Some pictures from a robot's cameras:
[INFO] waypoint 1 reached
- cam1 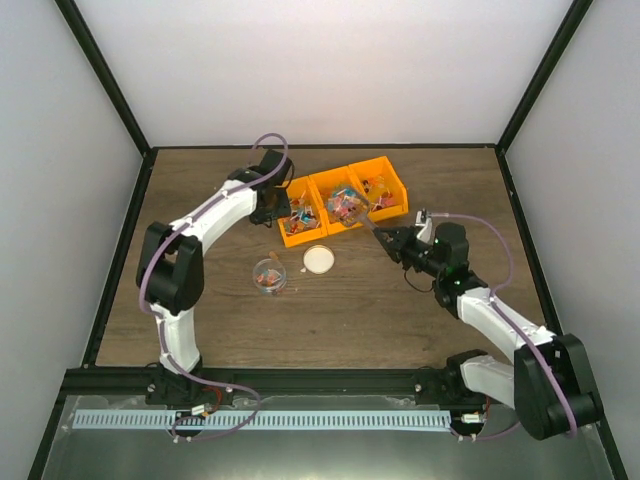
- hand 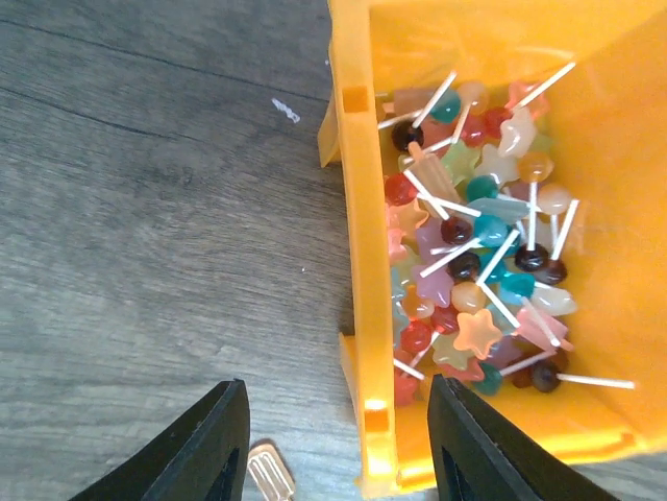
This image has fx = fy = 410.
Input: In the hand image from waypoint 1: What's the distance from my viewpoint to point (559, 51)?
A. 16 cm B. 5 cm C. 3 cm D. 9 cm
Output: A.
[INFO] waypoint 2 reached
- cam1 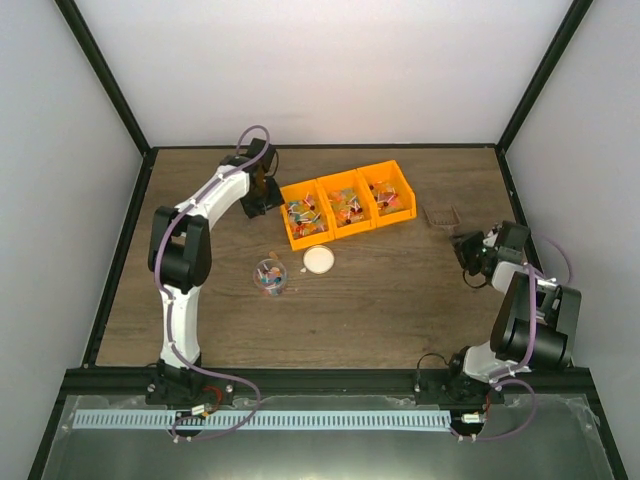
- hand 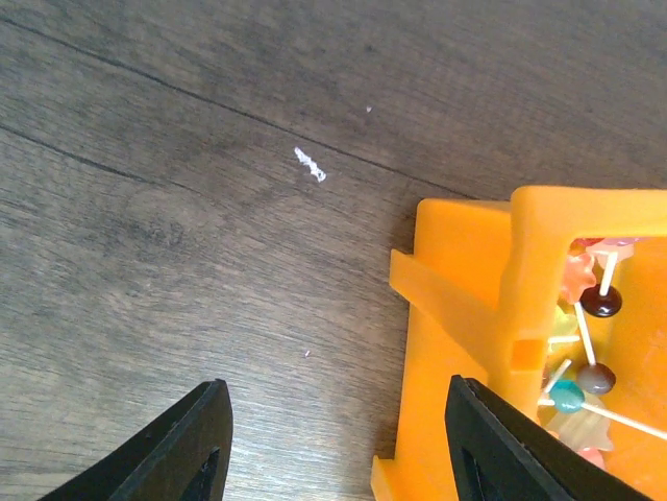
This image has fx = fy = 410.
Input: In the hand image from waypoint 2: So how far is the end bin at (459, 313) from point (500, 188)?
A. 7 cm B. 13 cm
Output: A.
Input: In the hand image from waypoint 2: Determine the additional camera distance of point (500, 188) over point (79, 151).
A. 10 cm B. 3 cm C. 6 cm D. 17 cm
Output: B.
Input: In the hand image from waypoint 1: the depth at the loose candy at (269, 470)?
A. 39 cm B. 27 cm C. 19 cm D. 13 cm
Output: C.
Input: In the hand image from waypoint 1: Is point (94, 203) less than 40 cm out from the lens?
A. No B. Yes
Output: B.
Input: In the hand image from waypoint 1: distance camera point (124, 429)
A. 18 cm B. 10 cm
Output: A.
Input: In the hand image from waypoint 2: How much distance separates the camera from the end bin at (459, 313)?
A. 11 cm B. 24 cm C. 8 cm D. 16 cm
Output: A.
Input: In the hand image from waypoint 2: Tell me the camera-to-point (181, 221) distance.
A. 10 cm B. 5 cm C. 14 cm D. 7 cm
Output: C.
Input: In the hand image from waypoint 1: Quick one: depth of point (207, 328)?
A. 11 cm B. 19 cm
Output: B.
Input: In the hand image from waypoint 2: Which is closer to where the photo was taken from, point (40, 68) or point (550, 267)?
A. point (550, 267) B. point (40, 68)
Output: A.
